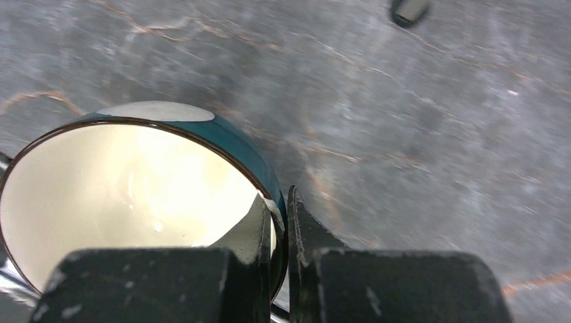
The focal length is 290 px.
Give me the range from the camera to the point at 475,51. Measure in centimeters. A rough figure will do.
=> 18 cm
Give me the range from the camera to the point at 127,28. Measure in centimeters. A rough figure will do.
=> 18 cm
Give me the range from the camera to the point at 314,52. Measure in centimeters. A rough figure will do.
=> 18 cm
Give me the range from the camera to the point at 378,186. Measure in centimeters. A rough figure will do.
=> 18 cm
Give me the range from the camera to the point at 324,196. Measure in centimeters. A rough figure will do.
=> 18 cm
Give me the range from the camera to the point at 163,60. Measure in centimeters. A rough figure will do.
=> 18 cm
